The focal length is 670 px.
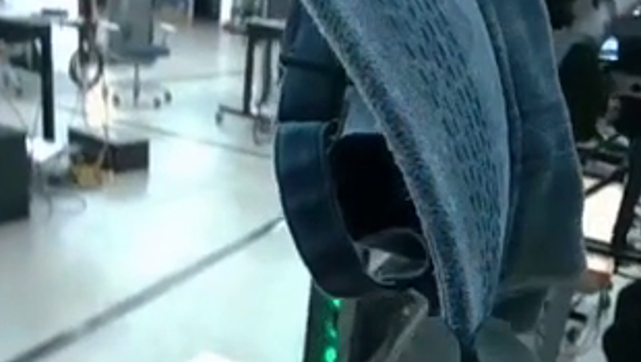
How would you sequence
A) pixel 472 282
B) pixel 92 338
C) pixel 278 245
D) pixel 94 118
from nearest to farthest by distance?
pixel 472 282 < pixel 92 338 < pixel 278 245 < pixel 94 118

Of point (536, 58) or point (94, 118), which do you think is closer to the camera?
point (536, 58)

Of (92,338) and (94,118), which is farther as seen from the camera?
(94,118)

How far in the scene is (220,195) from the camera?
4460 mm

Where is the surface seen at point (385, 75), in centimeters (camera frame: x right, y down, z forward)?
(0.9, -1.5, 9.7)

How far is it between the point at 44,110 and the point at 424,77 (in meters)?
4.42

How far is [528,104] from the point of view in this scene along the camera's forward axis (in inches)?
4.69

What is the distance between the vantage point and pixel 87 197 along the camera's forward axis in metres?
4.12

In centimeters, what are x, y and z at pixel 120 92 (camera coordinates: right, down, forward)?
(-150.2, -66.2, 541.2)

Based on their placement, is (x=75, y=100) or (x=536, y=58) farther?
(x=75, y=100)

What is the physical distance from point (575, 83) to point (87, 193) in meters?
4.16

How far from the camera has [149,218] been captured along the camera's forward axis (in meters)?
3.95

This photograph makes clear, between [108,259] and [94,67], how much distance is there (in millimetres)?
2320

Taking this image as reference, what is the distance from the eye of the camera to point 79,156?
14.315ft

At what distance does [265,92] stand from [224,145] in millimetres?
848

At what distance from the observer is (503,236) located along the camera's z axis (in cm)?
11.5

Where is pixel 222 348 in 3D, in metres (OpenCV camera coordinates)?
(-0.382, 0.663, 2.652)

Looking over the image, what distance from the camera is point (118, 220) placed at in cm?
385.4

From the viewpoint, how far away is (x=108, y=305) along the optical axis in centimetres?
291.4

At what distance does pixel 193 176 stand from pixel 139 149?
1.317 feet

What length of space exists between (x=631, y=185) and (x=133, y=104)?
447.9 centimetres

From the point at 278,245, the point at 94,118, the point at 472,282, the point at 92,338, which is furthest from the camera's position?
the point at 94,118

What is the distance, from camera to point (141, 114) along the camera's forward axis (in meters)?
5.62
